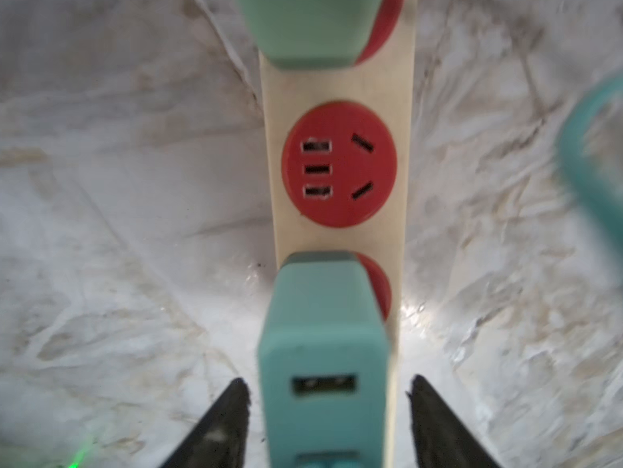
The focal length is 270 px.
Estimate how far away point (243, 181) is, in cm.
11.1
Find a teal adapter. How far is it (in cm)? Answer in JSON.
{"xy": [324, 347], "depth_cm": 4.9}
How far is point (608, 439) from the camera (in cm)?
16.9
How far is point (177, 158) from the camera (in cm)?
10.8
